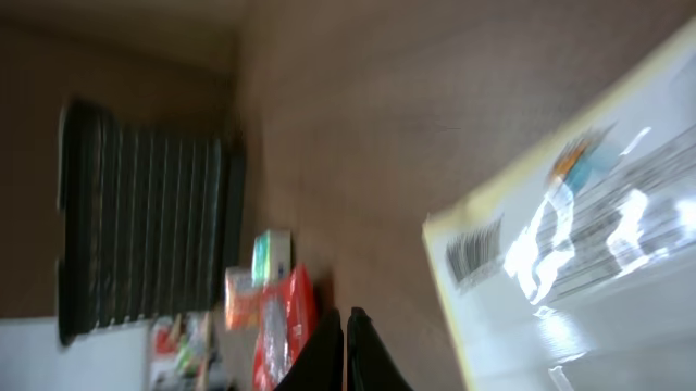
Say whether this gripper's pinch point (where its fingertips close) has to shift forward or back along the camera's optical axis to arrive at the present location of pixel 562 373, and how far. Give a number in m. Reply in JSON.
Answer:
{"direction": "forward", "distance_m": 0.022}

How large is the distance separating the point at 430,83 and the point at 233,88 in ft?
2.560

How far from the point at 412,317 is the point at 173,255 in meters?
0.560

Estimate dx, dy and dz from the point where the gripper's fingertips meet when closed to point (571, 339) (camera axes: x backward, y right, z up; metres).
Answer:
(-0.020, 0.075, -0.013)

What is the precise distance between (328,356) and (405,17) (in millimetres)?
204

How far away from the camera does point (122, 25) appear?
84.1 centimetres

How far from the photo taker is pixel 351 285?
0.255 metres

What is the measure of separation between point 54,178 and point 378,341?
0.984 m

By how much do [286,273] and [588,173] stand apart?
30.8cm

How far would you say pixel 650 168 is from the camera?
0.322 feet

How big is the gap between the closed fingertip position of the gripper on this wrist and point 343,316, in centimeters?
18.0

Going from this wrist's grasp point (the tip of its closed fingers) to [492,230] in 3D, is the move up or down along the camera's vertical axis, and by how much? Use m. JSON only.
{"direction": "up", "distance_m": 0.020}

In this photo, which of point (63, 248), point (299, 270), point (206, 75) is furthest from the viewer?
point (206, 75)

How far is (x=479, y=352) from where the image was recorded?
0.487ft

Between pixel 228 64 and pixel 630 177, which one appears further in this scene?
pixel 228 64

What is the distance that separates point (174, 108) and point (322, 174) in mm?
756

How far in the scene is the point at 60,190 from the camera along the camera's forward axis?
529 mm

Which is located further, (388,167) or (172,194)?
(172,194)

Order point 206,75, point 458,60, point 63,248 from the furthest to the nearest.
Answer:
point 206,75 > point 63,248 > point 458,60

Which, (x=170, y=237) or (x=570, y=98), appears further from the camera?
(x=170, y=237)

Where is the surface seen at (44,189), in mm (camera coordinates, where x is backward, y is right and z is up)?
(-784, -675, 11)

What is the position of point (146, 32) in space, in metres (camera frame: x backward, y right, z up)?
(-0.863, -0.490, 0.401)

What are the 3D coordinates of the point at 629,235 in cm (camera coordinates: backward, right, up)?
(-10.2, 8.3, -1.2)

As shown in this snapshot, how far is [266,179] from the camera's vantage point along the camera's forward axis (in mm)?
501

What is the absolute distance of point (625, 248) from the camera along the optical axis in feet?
0.336

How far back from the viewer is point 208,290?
67.5 centimetres

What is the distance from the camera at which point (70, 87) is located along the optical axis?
2.666 ft
